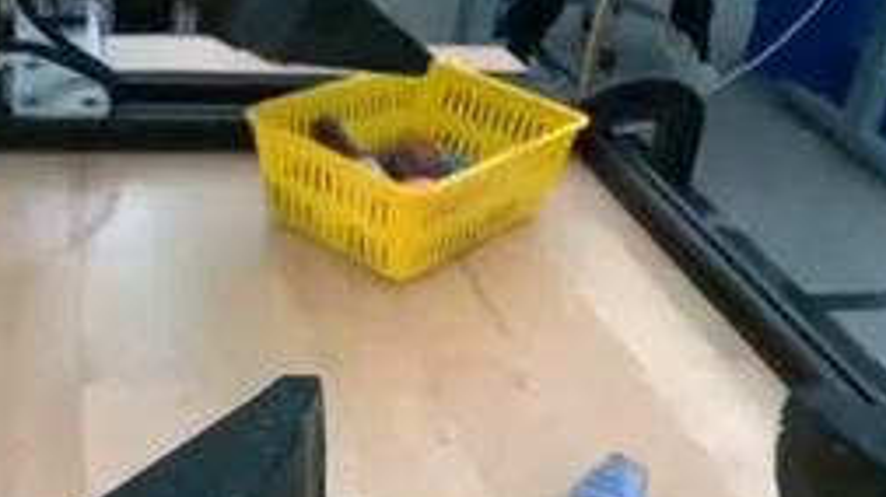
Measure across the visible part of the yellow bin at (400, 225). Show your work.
Actual size: about 16.6 cm
Edge pixels: (272, 204), (581, 127)
Size in pixels = sqrt((581 - 272)^2 + (204 - 127)^2) = 318 px
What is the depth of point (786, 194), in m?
2.876
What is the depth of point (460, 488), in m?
0.414
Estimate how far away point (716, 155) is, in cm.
304.0
